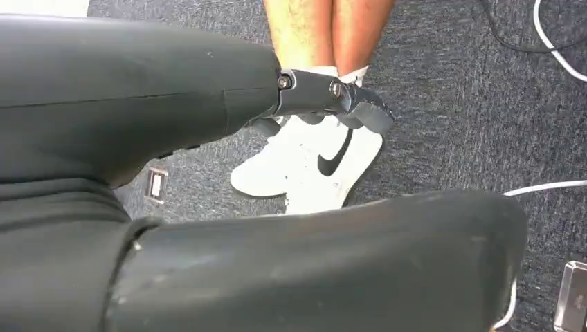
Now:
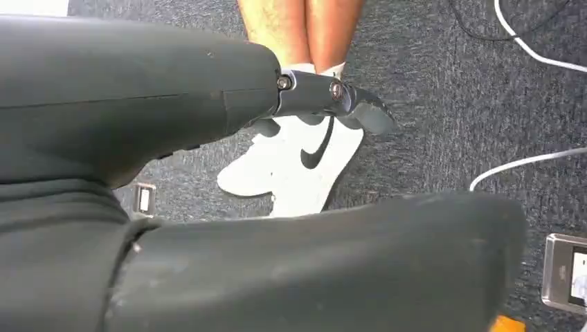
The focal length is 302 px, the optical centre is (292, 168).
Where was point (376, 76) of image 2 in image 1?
[399, 80]
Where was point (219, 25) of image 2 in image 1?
[240, 14]
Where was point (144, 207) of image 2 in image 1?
[155, 193]
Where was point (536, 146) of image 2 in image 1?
[564, 169]
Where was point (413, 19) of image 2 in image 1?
[443, 23]
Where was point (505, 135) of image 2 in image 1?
[531, 153]
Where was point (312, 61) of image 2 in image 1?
[335, 63]
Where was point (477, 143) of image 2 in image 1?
[499, 159]
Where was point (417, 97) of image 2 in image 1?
[440, 106]
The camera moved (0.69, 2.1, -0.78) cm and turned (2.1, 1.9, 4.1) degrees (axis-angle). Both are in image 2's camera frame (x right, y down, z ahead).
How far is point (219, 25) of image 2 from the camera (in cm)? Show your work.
Match in image 1: (240, 14)
Lens distortion: small
With the camera's turn undone = (240, 14) rotated by (-2.1, -1.9, -4.1) degrees = (220, 31)
Shift in y = 31 - 25 = 6 px, too small to triangulate
Depth by eye ~ 80.3 cm
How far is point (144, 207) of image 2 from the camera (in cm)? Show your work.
Match in image 1: (155, 193)
Lens distortion: small
With the camera's turn undone = (155, 193) rotated by (-2.1, -1.9, -4.1) degrees = (145, 215)
Shift in y = 215 - 207 = 8 px, too small to triangulate
Depth by eye ~ 92.4 cm
